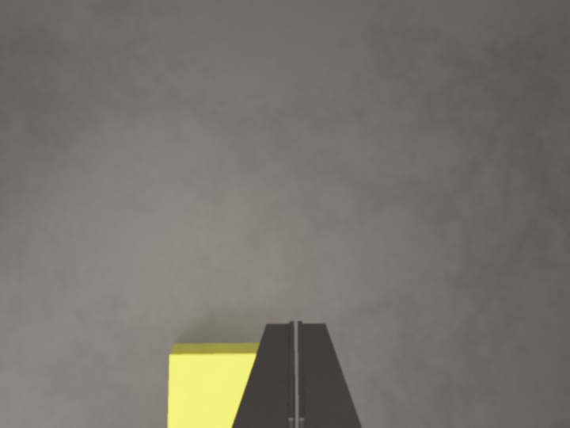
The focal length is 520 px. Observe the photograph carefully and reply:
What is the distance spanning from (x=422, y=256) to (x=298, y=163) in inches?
3.17

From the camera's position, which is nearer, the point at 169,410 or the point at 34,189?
the point at 169,410

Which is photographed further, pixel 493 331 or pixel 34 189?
pixel 493 331

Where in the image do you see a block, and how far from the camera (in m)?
(207, 383), 0.233 m

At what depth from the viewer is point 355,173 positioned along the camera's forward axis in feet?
0.885

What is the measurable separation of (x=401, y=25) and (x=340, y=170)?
0.084 m

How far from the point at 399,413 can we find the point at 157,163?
0.577ft

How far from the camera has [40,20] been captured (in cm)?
25.4

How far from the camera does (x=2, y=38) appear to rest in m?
0.252

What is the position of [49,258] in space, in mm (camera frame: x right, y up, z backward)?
(-113, -21, -250)

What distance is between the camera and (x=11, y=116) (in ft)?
0.822

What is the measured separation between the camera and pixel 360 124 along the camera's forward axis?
0.889 feet

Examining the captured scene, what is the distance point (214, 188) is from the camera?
0.856 ft

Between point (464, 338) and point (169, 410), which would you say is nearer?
point (169, 410)

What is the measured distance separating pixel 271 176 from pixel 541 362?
0.174 meters

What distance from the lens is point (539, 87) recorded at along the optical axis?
28.4 cm

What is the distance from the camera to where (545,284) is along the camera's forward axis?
0.280 m

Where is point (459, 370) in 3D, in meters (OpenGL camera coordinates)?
(0.091, -0.081, -0.272)
